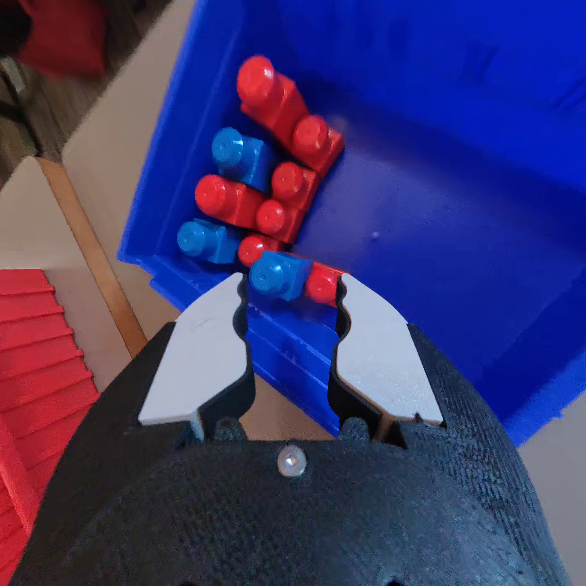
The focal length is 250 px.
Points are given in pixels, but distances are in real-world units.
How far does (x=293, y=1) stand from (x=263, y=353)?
8.93 inches

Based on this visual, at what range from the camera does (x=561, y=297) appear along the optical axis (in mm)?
173

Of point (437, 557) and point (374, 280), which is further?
point (374, 280)

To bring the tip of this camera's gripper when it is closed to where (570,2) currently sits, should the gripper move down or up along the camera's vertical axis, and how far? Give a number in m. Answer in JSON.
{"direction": "up", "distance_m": 0.101}

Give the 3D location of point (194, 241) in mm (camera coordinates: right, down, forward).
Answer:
(-73, -38, 183)

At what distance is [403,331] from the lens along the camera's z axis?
8.9 cm

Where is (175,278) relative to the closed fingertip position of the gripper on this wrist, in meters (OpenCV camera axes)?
(-0.090, -0.003, 0.045)

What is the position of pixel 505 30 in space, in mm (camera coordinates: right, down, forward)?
(96, -118, 111)

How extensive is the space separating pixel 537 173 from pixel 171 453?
0.844 ft

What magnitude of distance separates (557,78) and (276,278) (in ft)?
0.561

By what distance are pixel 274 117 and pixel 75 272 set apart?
1.040 feet

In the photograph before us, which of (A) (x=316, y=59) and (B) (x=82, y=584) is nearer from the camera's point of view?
(B) (x=82, y=584)

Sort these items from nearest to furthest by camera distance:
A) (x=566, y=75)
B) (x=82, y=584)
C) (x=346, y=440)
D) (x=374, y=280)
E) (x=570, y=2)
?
(x=82, y=584) → (x=346, y=440) → (x=570, y=2) → (x=566, y=75) → (x=374, y=280)

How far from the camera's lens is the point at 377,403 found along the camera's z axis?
0.213 feet

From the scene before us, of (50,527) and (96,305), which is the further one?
(96,305)

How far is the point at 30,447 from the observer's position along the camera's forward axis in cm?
25.6

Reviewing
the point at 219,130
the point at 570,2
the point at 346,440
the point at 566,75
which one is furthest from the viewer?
the point at 219,130

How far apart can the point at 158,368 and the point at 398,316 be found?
0.282 feet

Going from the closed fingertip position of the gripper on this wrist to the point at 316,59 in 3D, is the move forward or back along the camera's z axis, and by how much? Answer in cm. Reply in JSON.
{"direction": "forward", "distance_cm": 4.7}

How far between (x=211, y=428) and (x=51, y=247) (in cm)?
40.7

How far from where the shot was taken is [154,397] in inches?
2.58

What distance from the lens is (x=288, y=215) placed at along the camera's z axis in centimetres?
21.2

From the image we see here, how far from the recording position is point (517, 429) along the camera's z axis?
15.4cm

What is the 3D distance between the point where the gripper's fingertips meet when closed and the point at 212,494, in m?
0.110

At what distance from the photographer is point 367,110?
0.667 feet

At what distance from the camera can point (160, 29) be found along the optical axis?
0.261 m

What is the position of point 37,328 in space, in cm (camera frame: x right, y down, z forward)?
(-31.5, 4.4, 30.3)
